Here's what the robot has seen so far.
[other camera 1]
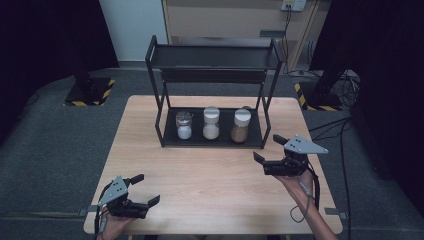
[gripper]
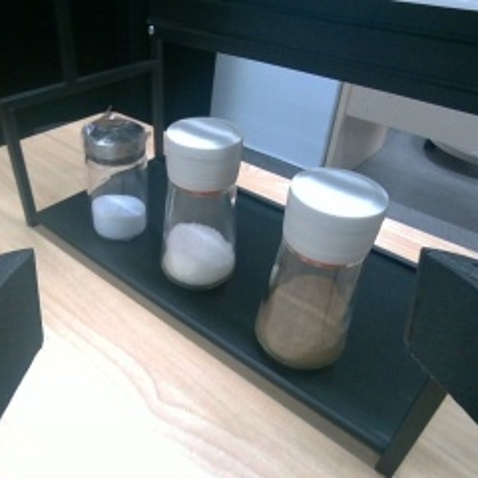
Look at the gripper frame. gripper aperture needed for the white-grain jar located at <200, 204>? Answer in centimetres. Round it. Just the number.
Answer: 6
